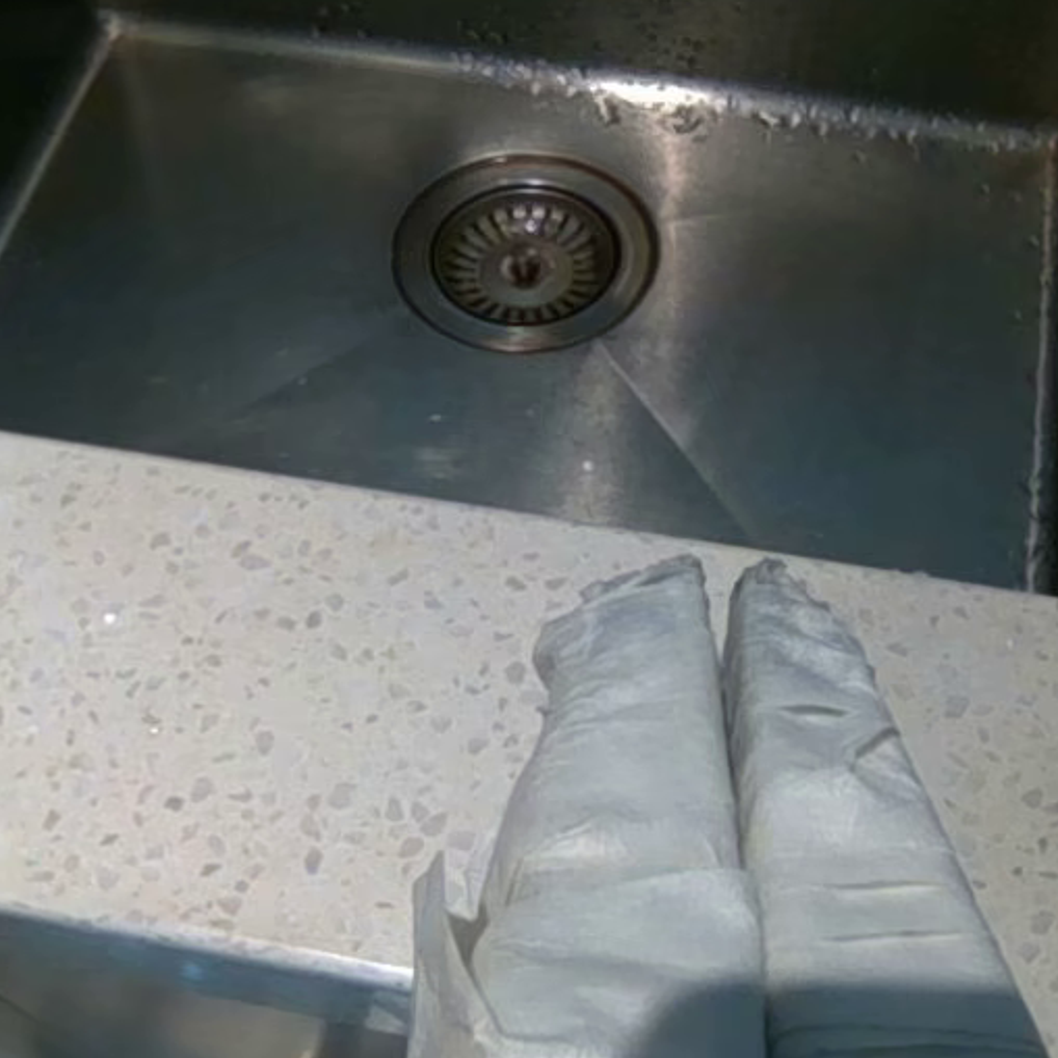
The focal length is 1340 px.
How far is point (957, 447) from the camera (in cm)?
52.9
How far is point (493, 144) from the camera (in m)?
0.629
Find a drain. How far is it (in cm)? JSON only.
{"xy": [522, 254], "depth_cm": 59.6}
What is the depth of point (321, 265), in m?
0.598
